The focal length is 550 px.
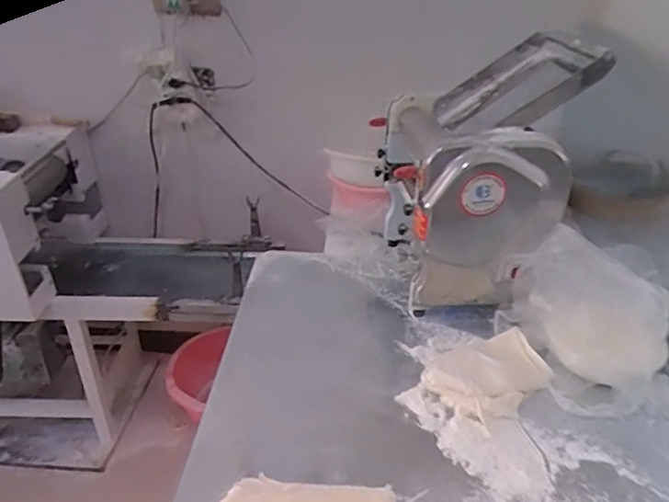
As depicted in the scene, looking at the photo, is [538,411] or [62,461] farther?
[62,461]

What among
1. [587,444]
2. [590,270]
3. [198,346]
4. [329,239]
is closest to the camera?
[587,444]

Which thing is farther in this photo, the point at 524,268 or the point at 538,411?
the point at 524,268

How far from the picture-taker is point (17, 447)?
1717 millimetres

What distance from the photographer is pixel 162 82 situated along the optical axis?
4.291 ft

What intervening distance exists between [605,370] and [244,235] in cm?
122.8

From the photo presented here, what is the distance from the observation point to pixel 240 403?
0.90m

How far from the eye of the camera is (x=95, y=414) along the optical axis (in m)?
1.71

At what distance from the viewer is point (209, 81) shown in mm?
1484

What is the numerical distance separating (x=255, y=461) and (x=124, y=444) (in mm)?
1136

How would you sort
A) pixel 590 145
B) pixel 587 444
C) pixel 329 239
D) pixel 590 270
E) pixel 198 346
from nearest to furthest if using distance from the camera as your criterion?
pixel 587 444 < pixel 590 270 < pixel 329 239 < pixel 590 145 < pixel 198 346

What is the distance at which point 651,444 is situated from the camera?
84.4cm

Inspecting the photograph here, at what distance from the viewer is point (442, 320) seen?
1125 millimetres

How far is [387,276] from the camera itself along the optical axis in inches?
49.53

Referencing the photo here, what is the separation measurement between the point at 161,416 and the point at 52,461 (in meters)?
0.34

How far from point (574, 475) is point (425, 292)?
408 mm

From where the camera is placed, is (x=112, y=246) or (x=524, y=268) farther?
(x=112, y=246)

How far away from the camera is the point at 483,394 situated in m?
0.89

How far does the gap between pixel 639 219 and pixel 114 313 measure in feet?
4.60

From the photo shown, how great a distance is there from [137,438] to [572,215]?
148.9 cm

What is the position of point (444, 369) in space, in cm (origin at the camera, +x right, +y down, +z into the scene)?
(18.7, 20.1, 93.2)

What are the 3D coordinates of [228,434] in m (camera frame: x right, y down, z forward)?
(-0.165, 0.285, 0.853)

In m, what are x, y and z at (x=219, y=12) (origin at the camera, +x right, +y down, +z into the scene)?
(-0.275, -0.569, 1.308)
